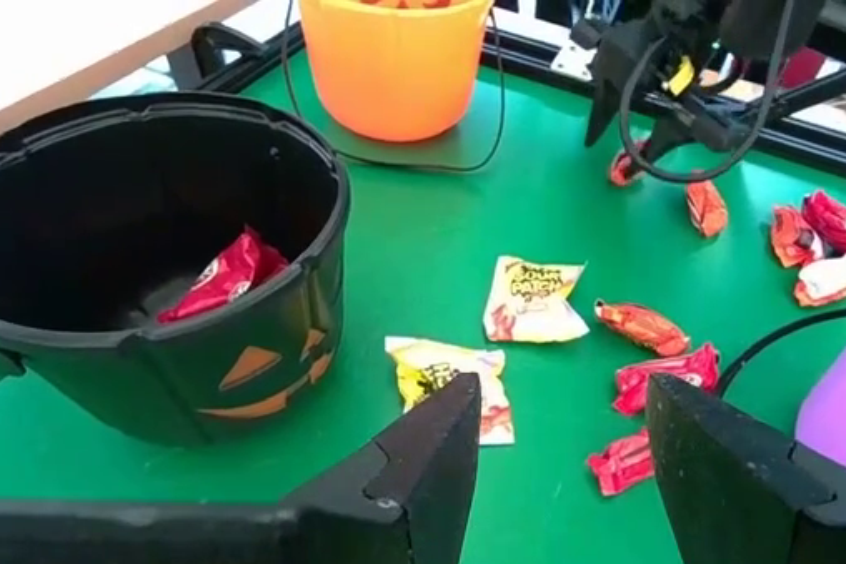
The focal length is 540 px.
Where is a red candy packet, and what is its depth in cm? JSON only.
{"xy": [248, 263], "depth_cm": 33.4}
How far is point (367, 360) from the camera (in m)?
0.360
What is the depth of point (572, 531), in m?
0.307
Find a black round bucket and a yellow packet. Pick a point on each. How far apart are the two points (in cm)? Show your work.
Black round bucket: pixel (122, 185), depth ≈ 31.1 cm
Yellow packet: pixel (530, 315), depth ≈ 38.5 cm
Gap across the image ≈ 25.4 cm
Depth gap = 38.5 - 31.1 = 7.4 cm
Distance = sqrt(gap across the image^2 + depth gap^2) = sqrt(25.4^2 + 7.4^2) = 26.5 cm
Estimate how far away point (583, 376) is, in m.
0.377
